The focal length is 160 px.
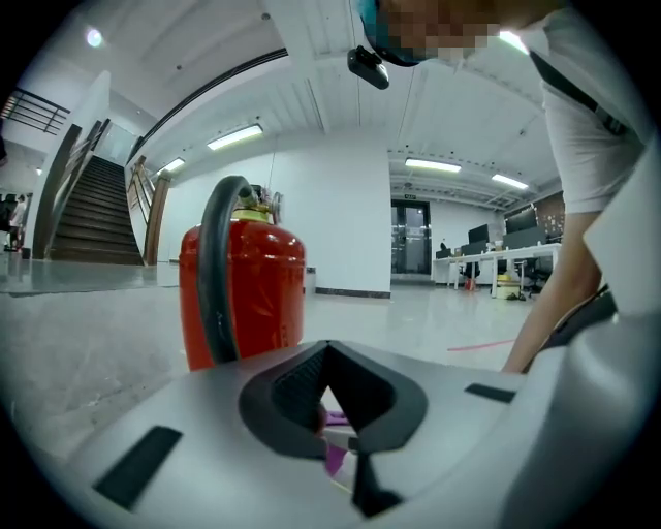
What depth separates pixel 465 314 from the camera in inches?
46.46

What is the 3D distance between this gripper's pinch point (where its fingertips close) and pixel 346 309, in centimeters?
137.3

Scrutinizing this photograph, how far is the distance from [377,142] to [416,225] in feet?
10.08

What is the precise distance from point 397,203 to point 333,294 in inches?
153.77

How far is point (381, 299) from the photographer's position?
77.55 inches

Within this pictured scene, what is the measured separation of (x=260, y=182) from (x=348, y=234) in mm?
1773

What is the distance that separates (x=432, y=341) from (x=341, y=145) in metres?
2.79

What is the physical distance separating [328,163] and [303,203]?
0.76 m

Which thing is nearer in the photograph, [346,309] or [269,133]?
[346,309]

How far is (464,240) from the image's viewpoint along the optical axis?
394.1cm

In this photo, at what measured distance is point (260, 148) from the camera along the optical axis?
7.904 feet

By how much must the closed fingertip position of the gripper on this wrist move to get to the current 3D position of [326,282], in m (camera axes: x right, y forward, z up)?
(-0.035, 2.018, -0.198)

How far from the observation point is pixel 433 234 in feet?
13.63

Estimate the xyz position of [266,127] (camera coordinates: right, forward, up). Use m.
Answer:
(-1.101, 2.135, 2.445)

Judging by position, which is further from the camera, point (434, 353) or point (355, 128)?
point (355, 128)

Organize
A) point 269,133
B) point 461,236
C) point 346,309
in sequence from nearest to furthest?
point 346,309
point 269,133
point 461,236

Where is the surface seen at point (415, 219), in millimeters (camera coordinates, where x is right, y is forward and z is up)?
(2682, 4344, 1388)

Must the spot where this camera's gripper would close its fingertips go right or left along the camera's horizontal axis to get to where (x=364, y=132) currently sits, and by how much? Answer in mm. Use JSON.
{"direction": "right", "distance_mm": 577}

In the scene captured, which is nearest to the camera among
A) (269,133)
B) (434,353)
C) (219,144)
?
(434,353)

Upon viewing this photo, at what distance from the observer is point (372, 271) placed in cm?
204.7

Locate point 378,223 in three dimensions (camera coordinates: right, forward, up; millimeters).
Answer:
(687, 2058, 564)

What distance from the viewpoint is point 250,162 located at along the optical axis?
2.44 metres

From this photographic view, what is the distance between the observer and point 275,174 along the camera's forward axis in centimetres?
233.1

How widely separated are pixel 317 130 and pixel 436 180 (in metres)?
3.10

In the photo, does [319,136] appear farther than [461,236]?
No

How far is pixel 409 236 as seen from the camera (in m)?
4.37

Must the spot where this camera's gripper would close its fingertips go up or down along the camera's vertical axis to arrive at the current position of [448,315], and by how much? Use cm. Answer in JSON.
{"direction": "down", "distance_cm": 42.2}
